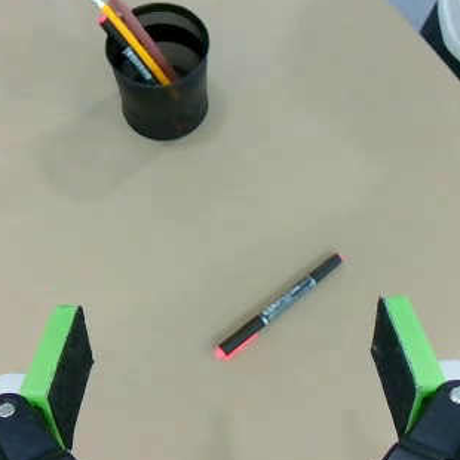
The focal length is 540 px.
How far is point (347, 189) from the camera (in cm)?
47.9
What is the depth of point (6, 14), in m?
0.546
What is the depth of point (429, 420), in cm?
8.5
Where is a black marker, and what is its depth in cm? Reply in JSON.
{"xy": [281, 306], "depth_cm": 42.7}
